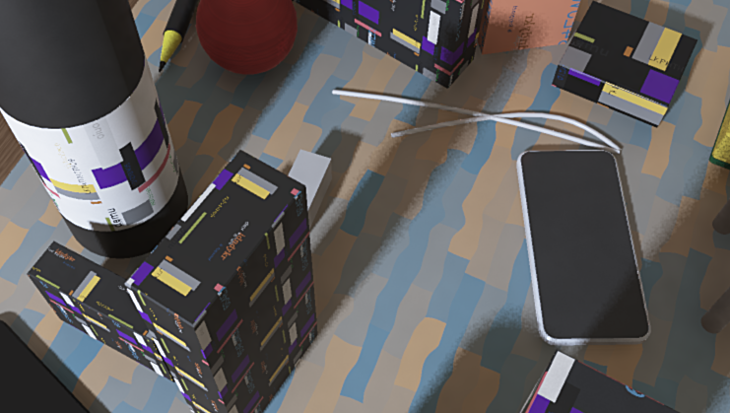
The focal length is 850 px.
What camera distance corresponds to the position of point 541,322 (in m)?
0.571

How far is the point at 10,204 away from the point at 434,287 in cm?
31.5

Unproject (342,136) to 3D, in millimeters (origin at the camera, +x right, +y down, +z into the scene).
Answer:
(-18, -54, 656)

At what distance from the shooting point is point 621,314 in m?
0.574

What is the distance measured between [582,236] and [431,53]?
7.20 inches

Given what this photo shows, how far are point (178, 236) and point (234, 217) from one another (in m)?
0.027

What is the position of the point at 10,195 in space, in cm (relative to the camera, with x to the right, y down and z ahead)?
(-26.2, -0.8, 62.3)

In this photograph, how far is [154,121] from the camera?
518mm

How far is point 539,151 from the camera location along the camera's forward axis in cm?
64.2

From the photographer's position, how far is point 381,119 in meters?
0.665

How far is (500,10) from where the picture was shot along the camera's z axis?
65.7cm

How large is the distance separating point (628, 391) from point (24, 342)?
395 mm

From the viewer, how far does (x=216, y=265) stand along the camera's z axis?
0.385m

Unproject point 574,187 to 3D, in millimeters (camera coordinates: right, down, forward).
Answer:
(154, -14, 626)

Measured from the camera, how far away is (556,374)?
1.142 feet

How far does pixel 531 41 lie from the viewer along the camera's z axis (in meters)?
0.697
